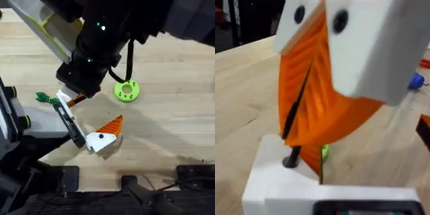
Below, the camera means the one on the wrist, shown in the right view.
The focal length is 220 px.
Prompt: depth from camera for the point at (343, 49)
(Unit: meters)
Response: 0.107 meters or so.

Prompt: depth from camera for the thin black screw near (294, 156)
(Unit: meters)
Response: 0.126 meters or so.

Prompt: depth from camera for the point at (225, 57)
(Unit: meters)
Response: 0.631 meters or so.

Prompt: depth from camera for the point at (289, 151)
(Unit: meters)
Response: 0.136 meters or so.

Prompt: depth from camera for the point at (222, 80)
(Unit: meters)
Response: 0.526 meters or so.

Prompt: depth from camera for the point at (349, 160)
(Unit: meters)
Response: 0.367 meters or so.

